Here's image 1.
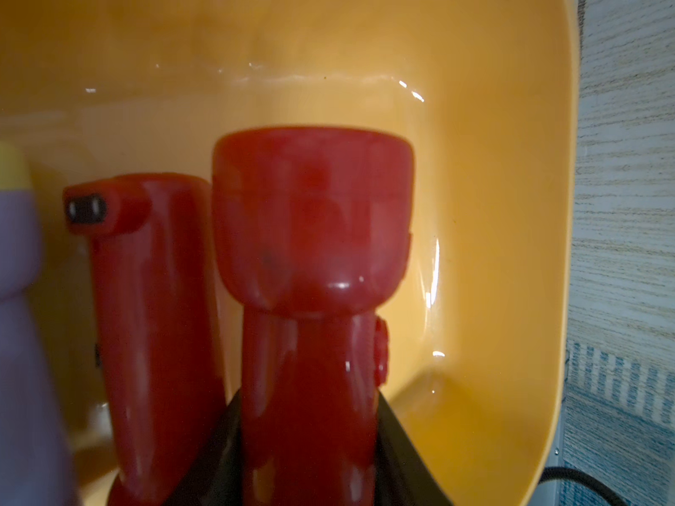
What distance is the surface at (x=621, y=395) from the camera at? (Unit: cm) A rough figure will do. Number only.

40

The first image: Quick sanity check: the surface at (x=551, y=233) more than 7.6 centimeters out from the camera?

yes

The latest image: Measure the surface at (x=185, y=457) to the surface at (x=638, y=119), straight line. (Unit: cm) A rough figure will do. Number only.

47

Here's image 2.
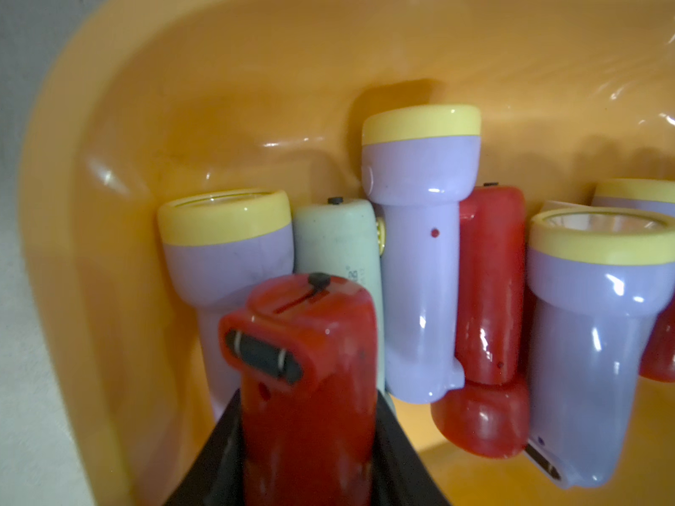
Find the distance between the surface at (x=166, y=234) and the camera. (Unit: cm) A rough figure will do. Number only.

9

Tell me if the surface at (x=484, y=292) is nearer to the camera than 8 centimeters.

no

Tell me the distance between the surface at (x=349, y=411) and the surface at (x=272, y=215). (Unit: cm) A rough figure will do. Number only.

6

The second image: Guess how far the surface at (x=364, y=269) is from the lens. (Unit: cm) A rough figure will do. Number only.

11

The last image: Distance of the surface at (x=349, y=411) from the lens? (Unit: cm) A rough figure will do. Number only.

7

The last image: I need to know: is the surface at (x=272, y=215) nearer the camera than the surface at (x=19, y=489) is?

yes

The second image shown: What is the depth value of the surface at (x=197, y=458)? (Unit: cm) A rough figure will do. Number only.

6

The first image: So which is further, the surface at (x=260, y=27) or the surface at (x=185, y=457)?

surface at (x=260, y=27)

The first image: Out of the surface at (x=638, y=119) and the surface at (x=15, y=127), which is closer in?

surface at (x=15, y=127)

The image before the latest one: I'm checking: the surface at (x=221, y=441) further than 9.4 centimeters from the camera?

no

